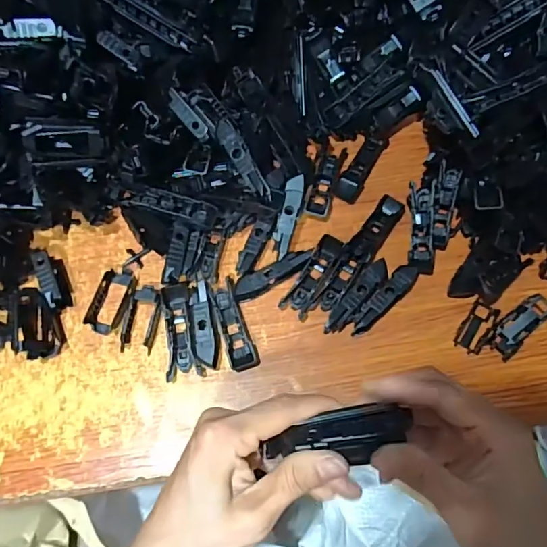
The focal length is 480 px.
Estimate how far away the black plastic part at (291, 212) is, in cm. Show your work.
Opposite edges: (299, 174), (277, 259)
Actual size ≈ 6.5 cm
Apparent size = √((299 − 277)² + (259 − 174)²) = 88 px
Depth = focal length × actual size / apparent size = 480 × 6.5 / 88 = 35.5 cm
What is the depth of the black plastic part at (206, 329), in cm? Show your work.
Opposite edges: (200, 279), (208, 368)
Actual size ≈ 6.3 cm
Apparent size = √((208 − 200)² + (368 − 279)²) = 89 px
Depth = focal length × actual size / apparent size = 480 × 6.3 / 89 = 34.0 cm
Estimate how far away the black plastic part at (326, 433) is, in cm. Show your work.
Opposite edges: (260, 452), (411, 425)
Actual size ≈ 8.0 cm
Apparent size = √((411 − 260)² + (452 − 425)²) = 153 px
Depth = focal length × actual size / apparent size = 480 × 8.0 / 153 = 25.1 cm
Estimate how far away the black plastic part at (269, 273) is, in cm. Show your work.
Opposite edges: (234, 292), (312, 253)
Actual size ≈ 6.5 cm
Apparent size = √((312 − 234)² + (292 − 253)²) = 87 px
Depth = focal length × actual size / apparent size = 480 × 6.5 / 87 = 35.9 cm
